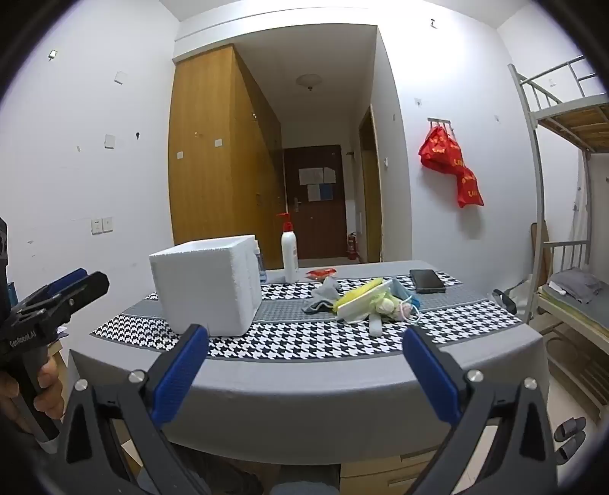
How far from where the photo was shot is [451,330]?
336 millimetres

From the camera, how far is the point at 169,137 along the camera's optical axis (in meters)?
1.558

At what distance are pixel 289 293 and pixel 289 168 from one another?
382.6 centimetres

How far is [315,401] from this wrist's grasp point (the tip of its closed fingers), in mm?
185

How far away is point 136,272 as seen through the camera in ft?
4.174

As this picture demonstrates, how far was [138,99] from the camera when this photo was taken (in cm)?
107.8

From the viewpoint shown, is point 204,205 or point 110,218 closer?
point 110,218

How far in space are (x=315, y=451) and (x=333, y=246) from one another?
4065 millimetres

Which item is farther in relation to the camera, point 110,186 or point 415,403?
point 110,186

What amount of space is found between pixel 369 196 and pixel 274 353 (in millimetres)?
2908

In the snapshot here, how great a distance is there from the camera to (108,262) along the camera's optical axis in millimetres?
1022

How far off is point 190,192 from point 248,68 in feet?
5.155

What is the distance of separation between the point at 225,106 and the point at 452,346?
1.990 m

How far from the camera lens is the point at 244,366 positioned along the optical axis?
30.9 cm

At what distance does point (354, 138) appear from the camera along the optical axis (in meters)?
3.287

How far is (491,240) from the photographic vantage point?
4.750 feet

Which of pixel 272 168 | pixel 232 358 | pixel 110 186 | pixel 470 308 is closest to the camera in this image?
pixel 232 358

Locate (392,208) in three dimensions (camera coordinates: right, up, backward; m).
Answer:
(0.766, 0.444, -1.921)

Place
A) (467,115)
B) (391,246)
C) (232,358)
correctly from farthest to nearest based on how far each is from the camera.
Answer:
1. (391,246)
2. (467,115)
3. (232,358)

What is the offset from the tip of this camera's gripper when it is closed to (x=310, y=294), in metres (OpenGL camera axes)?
(0.011, -0.052, -0.453)

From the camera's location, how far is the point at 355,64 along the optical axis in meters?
1.851

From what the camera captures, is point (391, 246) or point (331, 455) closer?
point (331, 455)

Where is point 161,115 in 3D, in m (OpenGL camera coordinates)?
(-1.203, 1.208, -1.408)

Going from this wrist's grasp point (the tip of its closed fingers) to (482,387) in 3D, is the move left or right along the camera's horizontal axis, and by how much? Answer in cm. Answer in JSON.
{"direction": "right", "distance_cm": 6.1}

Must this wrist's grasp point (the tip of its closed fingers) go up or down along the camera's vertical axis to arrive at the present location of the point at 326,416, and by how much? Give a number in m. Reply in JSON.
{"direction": "down", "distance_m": 0.164}

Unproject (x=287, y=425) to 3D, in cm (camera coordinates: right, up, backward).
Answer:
(-2.3, -22.2, -25.3)

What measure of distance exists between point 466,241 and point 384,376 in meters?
1.676
